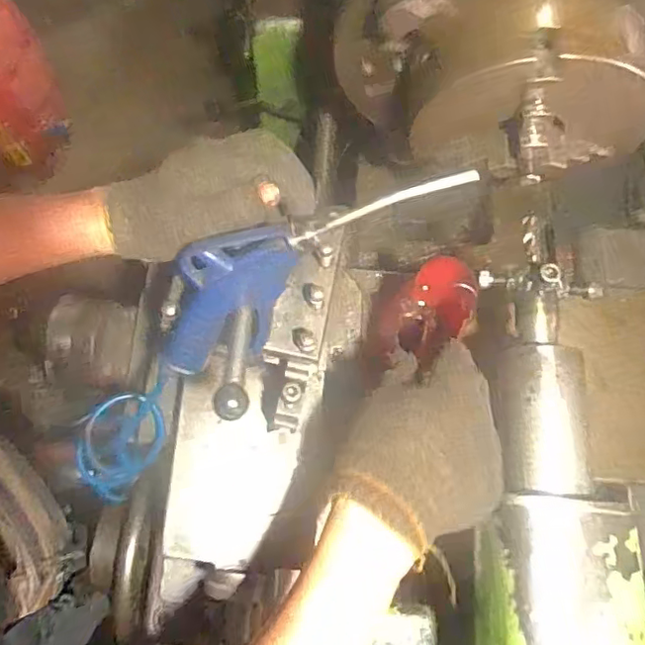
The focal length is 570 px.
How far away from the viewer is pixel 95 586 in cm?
71.3

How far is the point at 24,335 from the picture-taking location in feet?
2.286

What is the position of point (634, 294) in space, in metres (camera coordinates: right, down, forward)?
(0.362, -0.036, 0.687)

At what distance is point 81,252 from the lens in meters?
0.414

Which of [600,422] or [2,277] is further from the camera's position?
[600,422]

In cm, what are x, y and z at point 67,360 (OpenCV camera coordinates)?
(-29.5, 4.3, 65.0)

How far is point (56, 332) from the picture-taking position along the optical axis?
64.2 cm

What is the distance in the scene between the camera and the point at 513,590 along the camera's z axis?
17.42 inches

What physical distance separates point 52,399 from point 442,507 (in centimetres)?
50.6

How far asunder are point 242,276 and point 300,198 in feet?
0.238

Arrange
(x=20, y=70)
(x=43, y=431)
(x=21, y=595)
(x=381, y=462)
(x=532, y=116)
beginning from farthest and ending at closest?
1. (x=20, y=70)
2. (x=43, y=431)
3. (x=21, y=595)
4. (x=532, y=116)
5. (x=381, y=462)

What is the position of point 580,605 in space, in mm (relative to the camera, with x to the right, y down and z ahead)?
(177, 193, 428)

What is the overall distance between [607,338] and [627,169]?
1.031 metres

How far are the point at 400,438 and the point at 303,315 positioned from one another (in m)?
0.138

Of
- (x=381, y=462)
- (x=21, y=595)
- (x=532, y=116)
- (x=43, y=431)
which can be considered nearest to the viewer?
(x=381, y=462)

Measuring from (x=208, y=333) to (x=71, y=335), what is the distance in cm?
30.4

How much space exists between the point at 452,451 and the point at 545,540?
0.360 feet

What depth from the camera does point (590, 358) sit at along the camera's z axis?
0.656 metres

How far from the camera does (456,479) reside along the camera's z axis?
40.3 cm

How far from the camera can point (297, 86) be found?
954 millimetres

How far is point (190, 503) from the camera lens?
1.793ft

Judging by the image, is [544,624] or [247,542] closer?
[544,624]

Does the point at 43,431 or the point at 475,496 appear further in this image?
the point at 43,431
